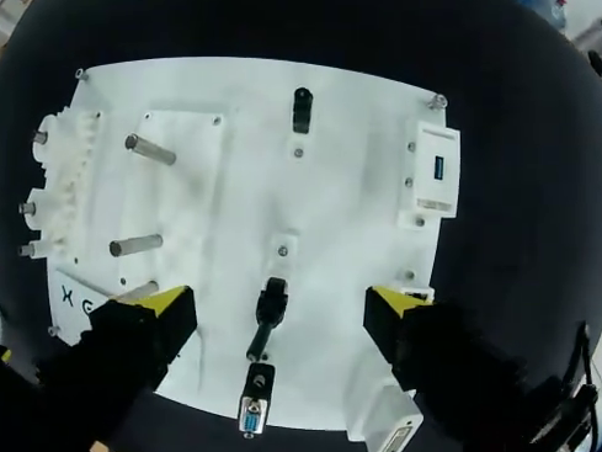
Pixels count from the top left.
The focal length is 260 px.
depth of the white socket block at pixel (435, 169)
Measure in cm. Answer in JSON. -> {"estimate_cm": 11.8}
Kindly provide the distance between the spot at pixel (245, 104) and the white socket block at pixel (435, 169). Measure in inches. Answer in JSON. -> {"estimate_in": 4.4}
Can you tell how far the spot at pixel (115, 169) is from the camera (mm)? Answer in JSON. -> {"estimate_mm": 140}
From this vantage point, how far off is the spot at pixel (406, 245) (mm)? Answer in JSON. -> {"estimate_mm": 140}
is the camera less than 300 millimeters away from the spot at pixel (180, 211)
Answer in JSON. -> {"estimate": true}
